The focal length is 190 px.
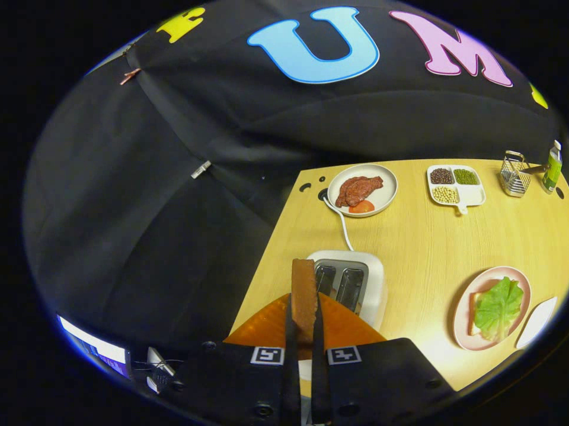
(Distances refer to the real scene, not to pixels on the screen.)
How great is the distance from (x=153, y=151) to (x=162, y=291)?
0.59m

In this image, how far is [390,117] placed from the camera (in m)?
0.45

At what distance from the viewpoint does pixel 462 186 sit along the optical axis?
1.130ft

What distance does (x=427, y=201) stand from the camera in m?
0.40

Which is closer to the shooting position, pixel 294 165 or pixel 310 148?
pixel 310 148

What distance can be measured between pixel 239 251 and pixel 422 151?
2.926ft

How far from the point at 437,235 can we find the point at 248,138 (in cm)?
73.5

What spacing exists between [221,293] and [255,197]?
0.55m

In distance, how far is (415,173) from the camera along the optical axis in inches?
18.93

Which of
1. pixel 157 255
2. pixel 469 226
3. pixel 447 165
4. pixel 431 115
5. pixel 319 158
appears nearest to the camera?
pixel 469 226

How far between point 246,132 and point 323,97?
1.109 feet

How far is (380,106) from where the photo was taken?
430mm

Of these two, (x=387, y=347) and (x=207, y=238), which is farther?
(x=207, y=238)

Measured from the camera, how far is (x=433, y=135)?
0.42 meters

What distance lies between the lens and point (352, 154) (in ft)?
2.10

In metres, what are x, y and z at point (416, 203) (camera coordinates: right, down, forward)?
(0.337, -0.031, 0.416)

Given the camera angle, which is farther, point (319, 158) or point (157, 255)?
point (319, 158)

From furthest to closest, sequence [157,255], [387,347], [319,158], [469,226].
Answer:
[319,158] > [157,255] > [469,226] > [387,347]

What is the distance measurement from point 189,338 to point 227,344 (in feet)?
2.70

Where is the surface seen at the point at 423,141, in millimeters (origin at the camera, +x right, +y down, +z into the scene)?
(433, -272, 465)

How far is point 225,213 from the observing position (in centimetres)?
86.5

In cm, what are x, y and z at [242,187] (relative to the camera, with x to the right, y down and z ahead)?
(-20.6, -14.2, 91.6)

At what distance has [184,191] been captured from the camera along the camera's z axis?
707 mm
